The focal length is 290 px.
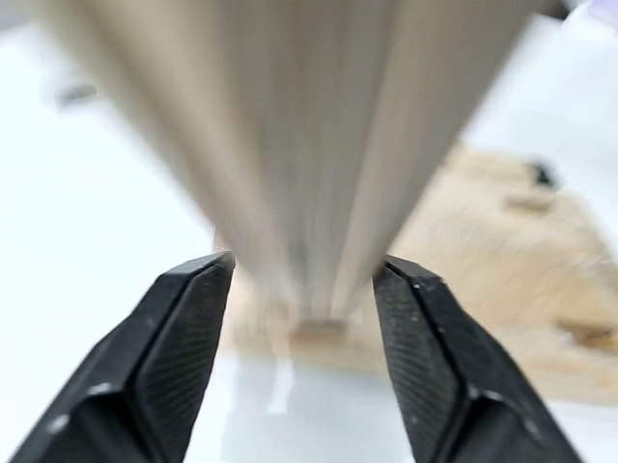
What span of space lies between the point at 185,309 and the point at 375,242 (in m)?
0.047

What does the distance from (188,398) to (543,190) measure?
0.250 meters

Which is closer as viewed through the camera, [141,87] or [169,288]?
[141,87]

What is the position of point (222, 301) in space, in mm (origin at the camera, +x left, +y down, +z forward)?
(26, 16, 87)

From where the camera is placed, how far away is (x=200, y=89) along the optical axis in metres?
0.046

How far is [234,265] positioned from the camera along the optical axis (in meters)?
0.092

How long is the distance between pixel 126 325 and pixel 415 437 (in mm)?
68

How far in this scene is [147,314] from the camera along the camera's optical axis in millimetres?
62

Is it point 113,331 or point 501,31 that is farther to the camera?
point 113,331

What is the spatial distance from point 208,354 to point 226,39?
7.0 centimetres

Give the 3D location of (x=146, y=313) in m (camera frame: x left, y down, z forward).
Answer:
(0.034, 0.014, 0.062)

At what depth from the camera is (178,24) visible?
0.038 m

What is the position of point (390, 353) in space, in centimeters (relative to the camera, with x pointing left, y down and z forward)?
(-2.2, 2.8, 7.8)

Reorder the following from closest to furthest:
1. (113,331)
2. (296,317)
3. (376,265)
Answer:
(113,331)
(376,265)
(296,317)

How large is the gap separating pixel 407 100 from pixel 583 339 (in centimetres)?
17.1

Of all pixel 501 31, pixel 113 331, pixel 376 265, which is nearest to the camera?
pixel 501 31

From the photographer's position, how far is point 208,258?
0.282 ft

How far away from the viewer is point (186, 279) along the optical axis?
0.232ft

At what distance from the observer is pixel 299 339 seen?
0.125 m

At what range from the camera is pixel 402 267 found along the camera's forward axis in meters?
0.077

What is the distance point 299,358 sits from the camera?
0.404 ft

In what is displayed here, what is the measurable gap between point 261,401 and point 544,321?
138mm

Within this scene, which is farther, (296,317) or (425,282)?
(296,317)
